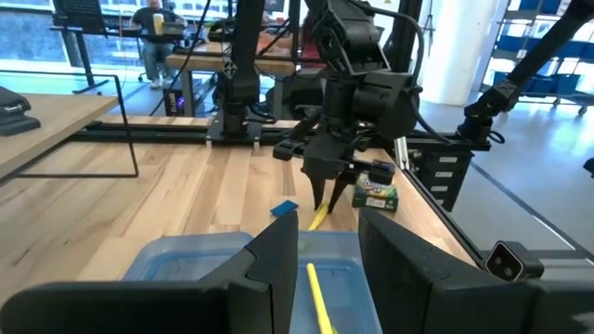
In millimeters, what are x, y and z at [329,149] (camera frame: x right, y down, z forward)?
(38, -26, 394)

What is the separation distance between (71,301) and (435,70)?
486.6cm

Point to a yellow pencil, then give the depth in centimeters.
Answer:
[317, 297], 32.8 centimeters

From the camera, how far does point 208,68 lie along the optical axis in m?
1.889

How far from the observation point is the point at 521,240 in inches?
73.18

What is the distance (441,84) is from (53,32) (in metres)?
5.041

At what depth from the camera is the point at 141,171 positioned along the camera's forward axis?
56.6 centimetres

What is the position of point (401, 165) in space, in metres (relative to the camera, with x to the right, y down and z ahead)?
(0.220, -0.010, 0.652)

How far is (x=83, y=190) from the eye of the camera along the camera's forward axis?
496 mm

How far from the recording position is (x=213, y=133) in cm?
69.9

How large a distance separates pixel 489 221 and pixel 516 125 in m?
2.821

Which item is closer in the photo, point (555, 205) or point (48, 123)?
point (48, 123)

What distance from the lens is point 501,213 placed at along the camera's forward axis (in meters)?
2.130

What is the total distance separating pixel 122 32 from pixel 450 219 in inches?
162.76

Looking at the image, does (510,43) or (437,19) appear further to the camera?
(510,43)

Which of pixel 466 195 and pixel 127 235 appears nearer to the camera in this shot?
pixel 127 235

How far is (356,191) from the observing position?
503mm

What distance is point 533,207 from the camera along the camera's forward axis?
87.90 inches
